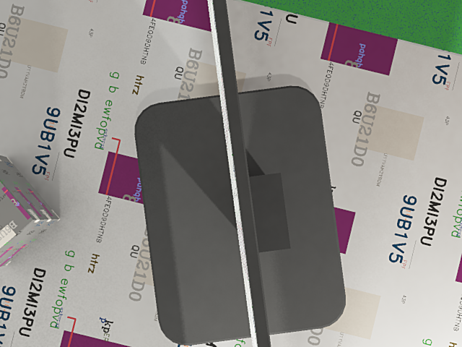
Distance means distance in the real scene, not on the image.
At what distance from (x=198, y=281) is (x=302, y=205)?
0.115 meters

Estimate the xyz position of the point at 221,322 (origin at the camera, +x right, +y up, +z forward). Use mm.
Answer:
(-8, -133, 1357)

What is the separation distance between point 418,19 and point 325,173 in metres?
0.906

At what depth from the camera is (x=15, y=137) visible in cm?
137.1

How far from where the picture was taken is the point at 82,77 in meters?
1.373

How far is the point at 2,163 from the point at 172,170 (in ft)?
0.522

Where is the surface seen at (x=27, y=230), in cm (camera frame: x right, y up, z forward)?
(-16.4, -4.6, 122.4)

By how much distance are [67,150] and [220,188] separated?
0.470 feet

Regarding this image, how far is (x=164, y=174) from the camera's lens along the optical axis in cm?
136.1

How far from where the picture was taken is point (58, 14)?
1.374 meters

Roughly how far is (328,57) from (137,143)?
190 mm

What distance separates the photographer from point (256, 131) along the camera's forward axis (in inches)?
53.62

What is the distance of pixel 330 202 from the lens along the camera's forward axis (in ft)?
4.464

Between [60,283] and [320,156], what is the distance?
0.855ft

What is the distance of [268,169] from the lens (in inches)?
53.59

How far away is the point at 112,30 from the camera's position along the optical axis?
4.507 feet

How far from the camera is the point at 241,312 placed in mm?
1358

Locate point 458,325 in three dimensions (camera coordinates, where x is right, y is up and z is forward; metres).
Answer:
(0.206, -0.137, 1.368)
